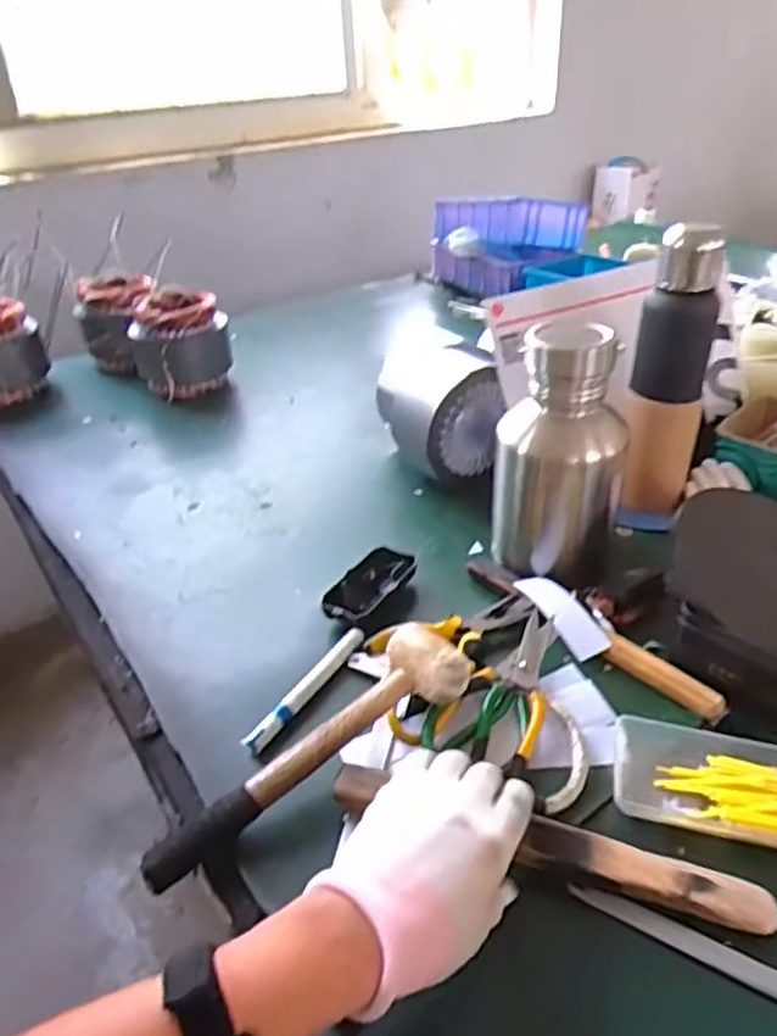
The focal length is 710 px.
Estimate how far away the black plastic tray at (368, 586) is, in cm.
67.0
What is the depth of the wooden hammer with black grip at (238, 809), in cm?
50.1
